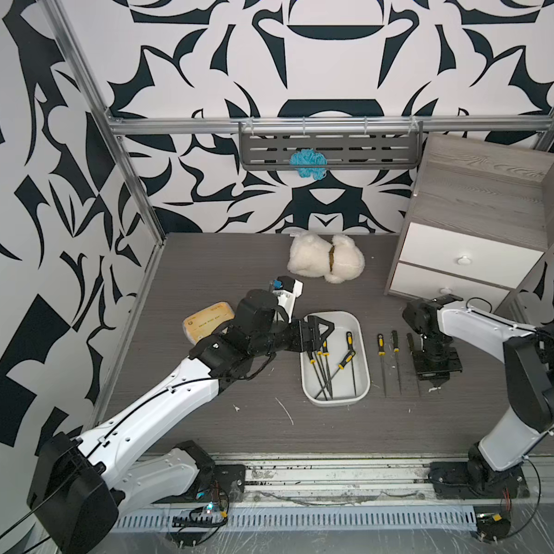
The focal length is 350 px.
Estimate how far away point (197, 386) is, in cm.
50.8
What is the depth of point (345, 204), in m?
1.170
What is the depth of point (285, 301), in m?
0.693
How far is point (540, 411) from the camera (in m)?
0.469
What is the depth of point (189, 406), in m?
0.503
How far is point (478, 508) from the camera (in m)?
0.728
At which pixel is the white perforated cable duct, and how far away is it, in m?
(430, 515), 0.719 m
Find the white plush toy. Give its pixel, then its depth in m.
(339, 260), 1.050 m
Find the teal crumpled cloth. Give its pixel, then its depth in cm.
(307, 162), 92.5 cm
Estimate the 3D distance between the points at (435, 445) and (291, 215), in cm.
80.0
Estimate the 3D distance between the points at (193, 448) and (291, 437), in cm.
23.4
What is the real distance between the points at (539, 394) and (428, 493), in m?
0.411
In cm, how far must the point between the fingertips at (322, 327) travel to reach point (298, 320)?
11.3
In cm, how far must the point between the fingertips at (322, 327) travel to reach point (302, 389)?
17.6
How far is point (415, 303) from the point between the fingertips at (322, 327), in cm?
22.7
